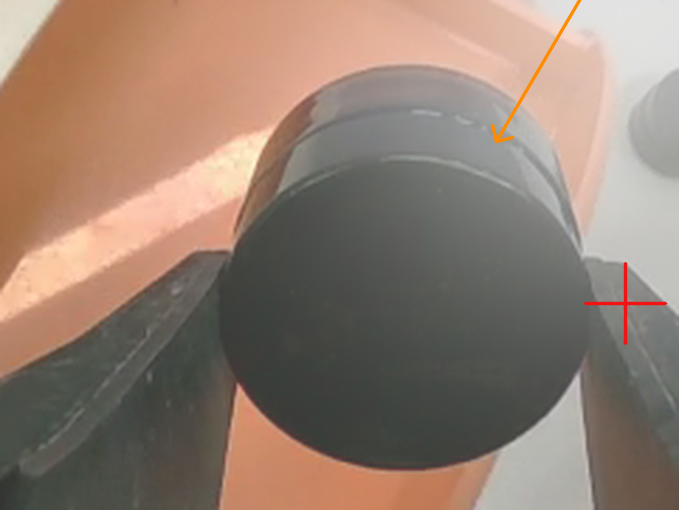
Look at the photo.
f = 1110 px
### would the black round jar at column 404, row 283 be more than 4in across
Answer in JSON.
{"result": false}

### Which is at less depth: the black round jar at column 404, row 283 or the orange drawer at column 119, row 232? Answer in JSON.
{"result": "black round jar"}

